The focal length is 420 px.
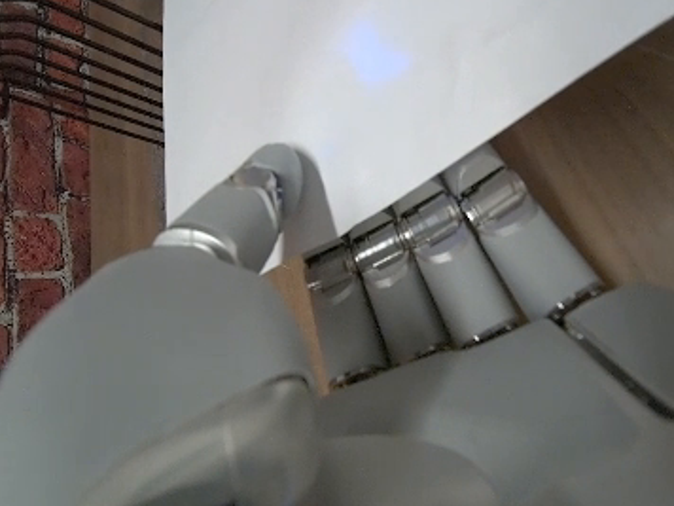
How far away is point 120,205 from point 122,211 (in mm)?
13

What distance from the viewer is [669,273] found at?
13.7 centimetres

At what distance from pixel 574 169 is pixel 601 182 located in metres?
0.011

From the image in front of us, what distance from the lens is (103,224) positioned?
63.9 centimetres

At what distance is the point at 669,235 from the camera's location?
5.43 inches

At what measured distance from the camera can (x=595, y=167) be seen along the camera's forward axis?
0.158 m

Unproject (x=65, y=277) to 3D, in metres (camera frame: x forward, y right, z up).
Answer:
(0.640, -0.387, -0.033)

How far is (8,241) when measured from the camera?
0.616 meters

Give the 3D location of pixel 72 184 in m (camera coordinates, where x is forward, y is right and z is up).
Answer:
(0.711, -0.419, 0.100)

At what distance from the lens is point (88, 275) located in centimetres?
65.8

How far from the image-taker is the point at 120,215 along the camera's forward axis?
0.589 metres

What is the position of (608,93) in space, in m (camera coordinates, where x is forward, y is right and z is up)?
(0.156, 0.106, 0.057)

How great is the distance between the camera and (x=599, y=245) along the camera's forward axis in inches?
6.07

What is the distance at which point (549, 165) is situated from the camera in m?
0.171
